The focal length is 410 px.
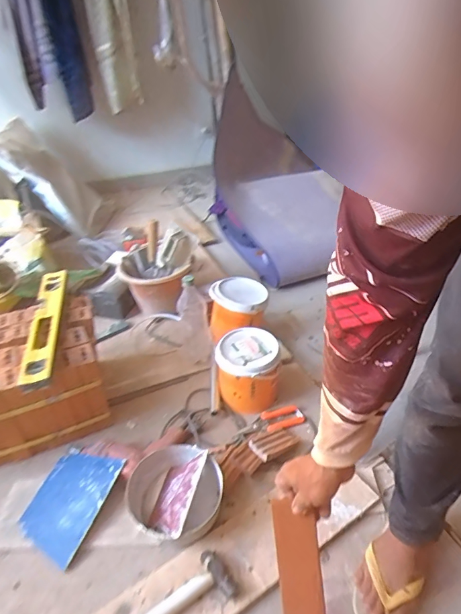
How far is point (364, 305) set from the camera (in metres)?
0.375

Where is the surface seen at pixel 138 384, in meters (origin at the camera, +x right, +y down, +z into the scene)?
(-0.255, 0.216, 1.142)

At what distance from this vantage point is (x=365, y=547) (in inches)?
30.52

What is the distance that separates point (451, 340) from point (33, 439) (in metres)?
0.886

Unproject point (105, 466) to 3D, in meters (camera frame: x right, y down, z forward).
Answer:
(-0.268, 0.342, 0.874)

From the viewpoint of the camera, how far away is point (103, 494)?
83.1cm

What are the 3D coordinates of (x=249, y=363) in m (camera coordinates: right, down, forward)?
(0.045, 0.135, 0.974)

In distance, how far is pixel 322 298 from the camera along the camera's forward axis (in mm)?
1465

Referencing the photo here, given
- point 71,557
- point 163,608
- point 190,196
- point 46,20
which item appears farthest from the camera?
point 190,196

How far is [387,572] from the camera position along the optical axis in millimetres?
707

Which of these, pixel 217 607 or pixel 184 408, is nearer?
pixel 217 607

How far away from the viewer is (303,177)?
205.9 cm

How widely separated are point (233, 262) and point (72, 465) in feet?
3.463

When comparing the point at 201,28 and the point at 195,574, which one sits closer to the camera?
the point at 195,574

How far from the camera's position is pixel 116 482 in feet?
2.776

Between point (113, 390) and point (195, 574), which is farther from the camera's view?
point (113, 390)

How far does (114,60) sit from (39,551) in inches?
71.86

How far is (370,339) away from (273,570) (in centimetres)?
57.0

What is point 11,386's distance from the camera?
2.773ft

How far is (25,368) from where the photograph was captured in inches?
32.83

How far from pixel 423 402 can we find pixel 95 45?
1.883 metres

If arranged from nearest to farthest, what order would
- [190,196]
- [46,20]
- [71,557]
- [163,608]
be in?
[163,608], [71,557], [46,20], [190,196]

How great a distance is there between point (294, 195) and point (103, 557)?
5.331 ft
